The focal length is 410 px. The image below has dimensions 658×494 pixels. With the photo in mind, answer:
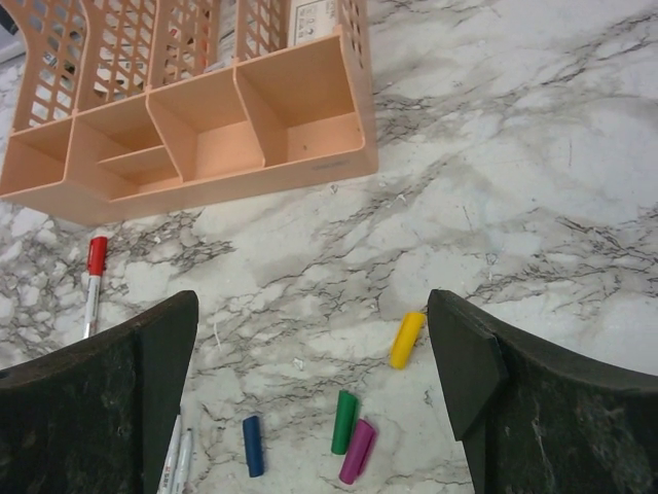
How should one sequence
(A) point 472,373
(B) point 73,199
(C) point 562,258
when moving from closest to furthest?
(A) point 472,373
(C) point 562,258
(B) point 73,199

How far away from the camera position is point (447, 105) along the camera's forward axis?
325 millimetres

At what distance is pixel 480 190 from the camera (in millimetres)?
299

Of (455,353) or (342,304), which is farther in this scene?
(342,304)

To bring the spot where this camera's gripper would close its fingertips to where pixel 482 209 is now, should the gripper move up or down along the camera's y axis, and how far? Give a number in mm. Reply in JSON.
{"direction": "up", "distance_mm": 47}

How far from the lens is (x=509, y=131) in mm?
303

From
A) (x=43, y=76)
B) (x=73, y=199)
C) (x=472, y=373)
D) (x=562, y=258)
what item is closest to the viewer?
(x=472, y=373)

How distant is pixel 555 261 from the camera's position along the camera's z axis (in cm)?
26.9

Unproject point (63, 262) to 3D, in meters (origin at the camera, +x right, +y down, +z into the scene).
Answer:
(-0.288, 0.015, 0.431)

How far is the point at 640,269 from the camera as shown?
25.2 cm

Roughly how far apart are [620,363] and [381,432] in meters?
0.156

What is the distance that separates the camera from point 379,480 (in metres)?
0.272

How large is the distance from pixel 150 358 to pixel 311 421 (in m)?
0.217

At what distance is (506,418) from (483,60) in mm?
316

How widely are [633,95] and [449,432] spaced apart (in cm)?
26.4

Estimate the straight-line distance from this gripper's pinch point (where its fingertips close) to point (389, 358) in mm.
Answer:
161

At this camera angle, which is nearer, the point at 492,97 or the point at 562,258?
the point at 562,258

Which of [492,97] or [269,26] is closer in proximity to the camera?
[492,97]

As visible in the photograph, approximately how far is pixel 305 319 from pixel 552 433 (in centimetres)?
25.9

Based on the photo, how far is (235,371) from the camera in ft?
1.080

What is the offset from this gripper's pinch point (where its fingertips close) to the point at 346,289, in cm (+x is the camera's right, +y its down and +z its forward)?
(1.9, 1.3, 16.5)

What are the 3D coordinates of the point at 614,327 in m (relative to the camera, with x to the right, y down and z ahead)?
(0.176, 0.049, 0.249)

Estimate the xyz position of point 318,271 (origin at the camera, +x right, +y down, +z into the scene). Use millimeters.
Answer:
(-10, 18, 327)

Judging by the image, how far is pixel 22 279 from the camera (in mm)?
447

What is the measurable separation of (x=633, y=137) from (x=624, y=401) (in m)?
0.293

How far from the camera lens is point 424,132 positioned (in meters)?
0.326

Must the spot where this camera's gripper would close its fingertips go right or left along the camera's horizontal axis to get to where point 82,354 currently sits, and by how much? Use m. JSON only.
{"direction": "left", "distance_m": 0.047}
